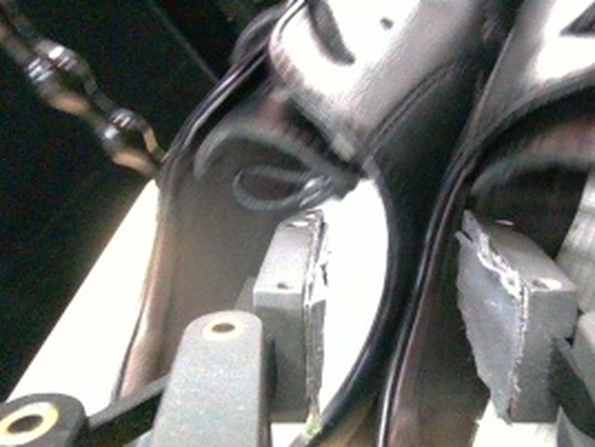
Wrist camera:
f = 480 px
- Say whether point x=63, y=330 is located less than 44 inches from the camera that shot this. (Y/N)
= Y
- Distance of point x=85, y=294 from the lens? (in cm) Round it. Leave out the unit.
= 49
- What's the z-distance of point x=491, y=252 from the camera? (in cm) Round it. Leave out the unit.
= 8
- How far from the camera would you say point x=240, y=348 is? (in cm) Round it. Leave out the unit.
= 7
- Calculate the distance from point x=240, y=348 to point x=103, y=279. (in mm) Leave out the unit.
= 462
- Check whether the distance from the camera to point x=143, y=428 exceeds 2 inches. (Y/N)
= Y
